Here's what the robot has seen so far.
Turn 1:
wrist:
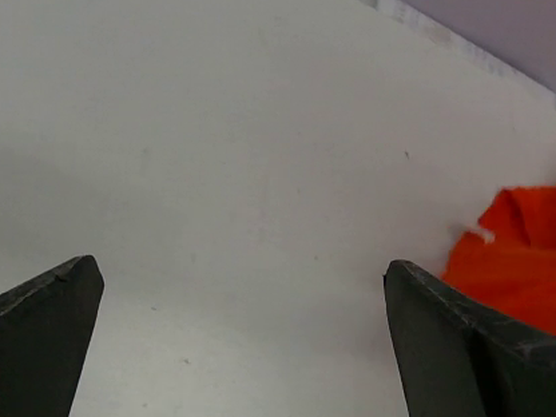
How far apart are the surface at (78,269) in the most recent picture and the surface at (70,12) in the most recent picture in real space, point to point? 38.6 centimetres.
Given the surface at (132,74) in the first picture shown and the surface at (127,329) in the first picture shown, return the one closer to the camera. The surface at (127,329) in the first picture shown.
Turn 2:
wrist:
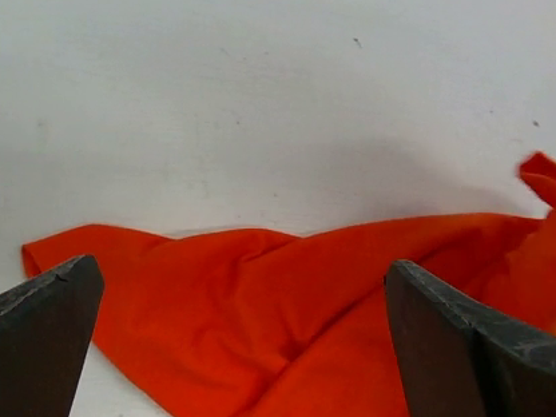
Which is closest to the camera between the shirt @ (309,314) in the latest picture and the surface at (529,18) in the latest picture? The shirt @ (309,314) in the latest picture.
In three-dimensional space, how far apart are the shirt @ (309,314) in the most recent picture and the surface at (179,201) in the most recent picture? 12.5 centimetres.
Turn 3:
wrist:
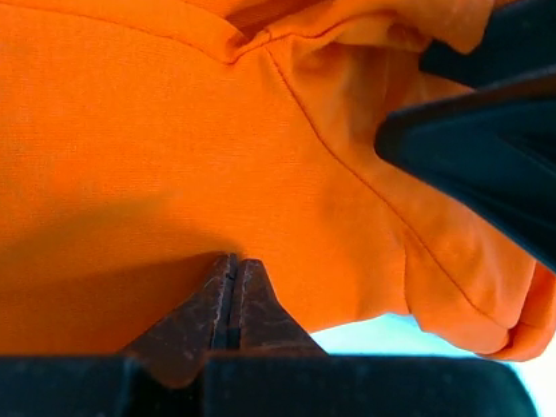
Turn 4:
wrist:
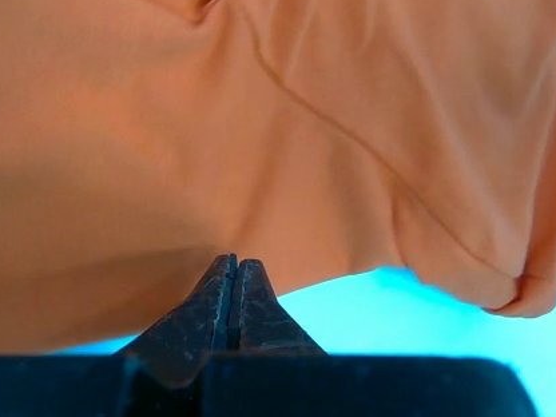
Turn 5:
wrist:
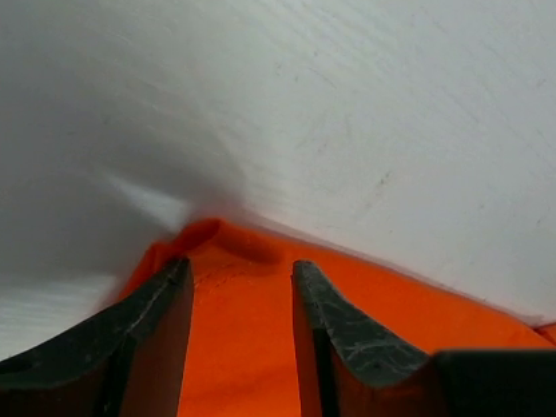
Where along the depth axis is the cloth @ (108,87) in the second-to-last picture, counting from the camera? 12.7 centimetres.
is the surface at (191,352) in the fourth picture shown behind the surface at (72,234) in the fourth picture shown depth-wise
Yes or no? No.
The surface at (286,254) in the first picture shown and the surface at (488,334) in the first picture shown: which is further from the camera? The surface at (286,254) in the first picture shown.
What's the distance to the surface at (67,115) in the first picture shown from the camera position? 41.8 centimetres.
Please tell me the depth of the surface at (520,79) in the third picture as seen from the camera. 12.1 centimetres.
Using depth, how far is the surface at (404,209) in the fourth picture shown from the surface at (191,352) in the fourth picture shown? 11.8 centimetres.
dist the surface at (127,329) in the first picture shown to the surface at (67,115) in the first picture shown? 17.8 centimetres.
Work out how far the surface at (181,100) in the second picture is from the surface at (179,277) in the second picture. 13.3 centimetres.
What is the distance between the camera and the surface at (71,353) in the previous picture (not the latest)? 14.4 centimetres.
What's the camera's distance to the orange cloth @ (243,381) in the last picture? 21.6 centimetres.
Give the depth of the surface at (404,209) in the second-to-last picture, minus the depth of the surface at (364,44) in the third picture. 3.6 centimetres.
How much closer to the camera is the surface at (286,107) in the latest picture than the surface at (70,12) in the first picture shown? 31.2 centimetres.
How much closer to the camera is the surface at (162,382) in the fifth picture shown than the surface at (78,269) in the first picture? 2.4 centimetres.
